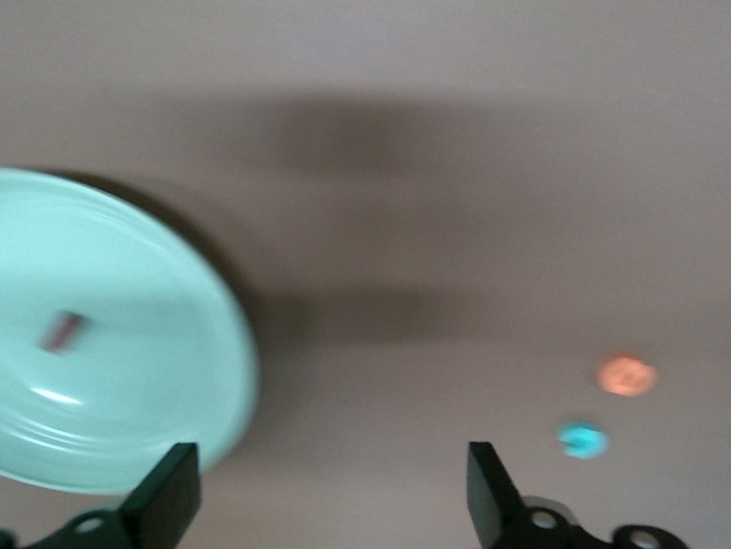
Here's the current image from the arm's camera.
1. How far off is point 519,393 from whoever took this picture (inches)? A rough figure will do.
11 in
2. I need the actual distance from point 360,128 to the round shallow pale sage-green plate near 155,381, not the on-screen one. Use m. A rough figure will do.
0.19 m
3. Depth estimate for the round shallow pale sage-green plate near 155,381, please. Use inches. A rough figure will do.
11 in
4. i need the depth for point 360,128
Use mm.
222 mm
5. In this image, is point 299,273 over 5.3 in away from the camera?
yep
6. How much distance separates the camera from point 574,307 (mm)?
266 mm
